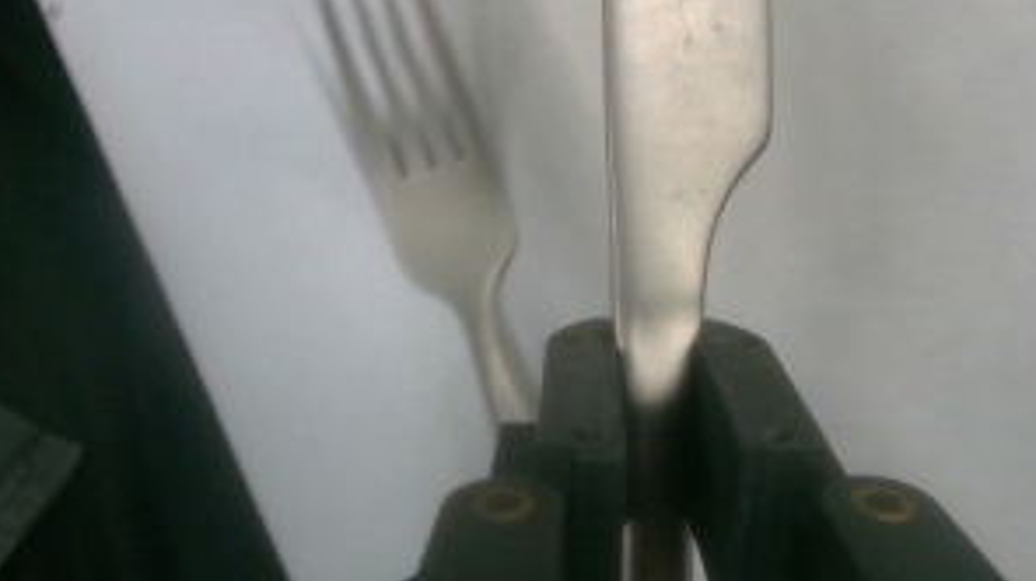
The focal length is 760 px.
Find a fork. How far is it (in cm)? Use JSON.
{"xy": [411, 127], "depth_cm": 15.3}
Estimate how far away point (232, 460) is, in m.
0.145
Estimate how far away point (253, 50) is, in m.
0.155
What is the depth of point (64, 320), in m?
0.202
